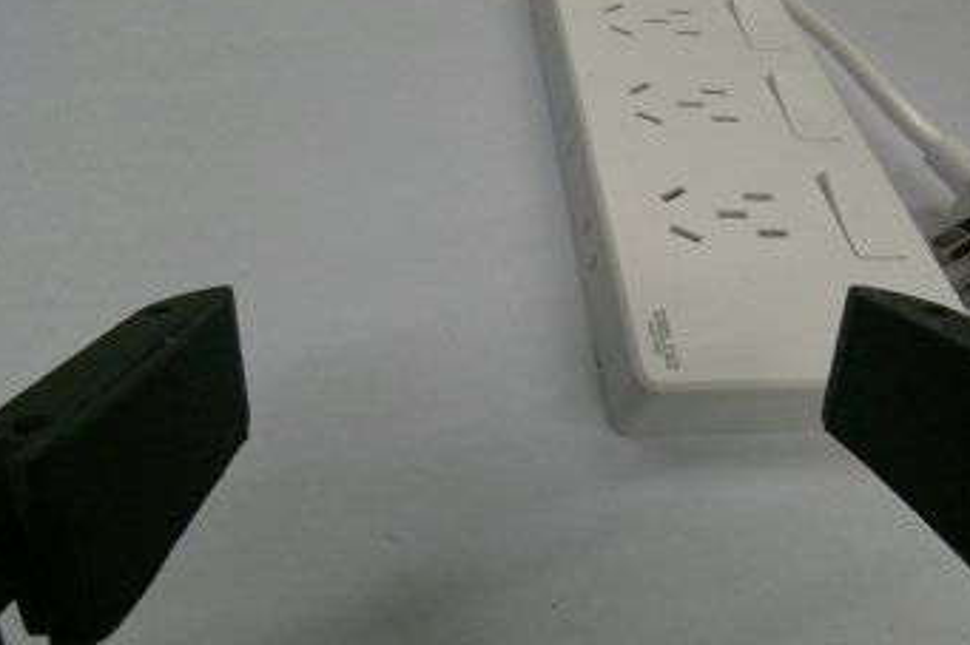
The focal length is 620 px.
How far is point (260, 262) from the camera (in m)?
0.169
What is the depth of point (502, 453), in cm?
14.5
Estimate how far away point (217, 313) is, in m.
0.082
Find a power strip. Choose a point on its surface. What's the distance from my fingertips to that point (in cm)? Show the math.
Where the fingertips would meet: pixel (551, 339), depth ≈ 11.2 cm
Power strip: pixel (741, 217), depth ≈ 15.9 cm
Forward = object depth − fingertip depth = 15.9 − 11.2 = 4.7 cm
Right of the fingertips ≈ 5.4 cm
Down from the fingertips ≈ -2.9 cm
Total distance = √(forward² + right² + down²) = √(4.7² + 5.4² + (-2.9)²) = 7.7 cm
